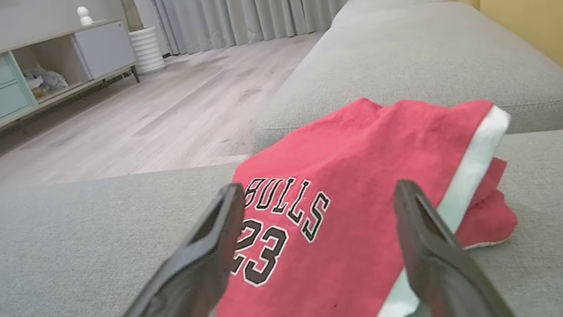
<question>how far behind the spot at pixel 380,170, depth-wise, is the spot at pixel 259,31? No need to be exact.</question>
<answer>The spot at pixel 259,31 is 352cm farther back.</answer>
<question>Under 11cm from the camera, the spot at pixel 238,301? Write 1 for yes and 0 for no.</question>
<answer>0</answer>
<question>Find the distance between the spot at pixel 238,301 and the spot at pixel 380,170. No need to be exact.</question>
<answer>Around 10cm, point to point.</answer>
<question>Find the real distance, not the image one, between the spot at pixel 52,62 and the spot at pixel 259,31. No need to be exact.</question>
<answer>Estimated: 183cm.</answer>
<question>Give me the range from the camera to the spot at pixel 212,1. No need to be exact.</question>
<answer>About 370cm from the camera.</answer>
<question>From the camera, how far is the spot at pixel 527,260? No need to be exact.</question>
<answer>The spot at pixel 527,260 sits about 20cm away.</answer>
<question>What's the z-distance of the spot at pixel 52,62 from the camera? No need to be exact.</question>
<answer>Estimated at 262cm.</answer>
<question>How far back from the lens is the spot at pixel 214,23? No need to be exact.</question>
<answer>I'd estimate 380cm.</answer>
